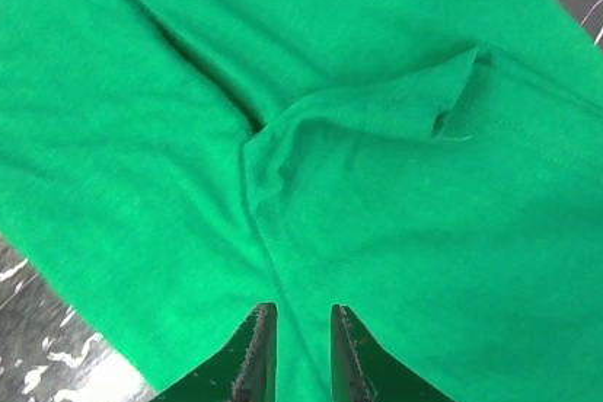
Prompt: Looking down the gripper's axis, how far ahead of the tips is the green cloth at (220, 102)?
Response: About 9.9 centimetres

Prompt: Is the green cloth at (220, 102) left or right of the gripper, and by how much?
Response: 3.1 centimetres left

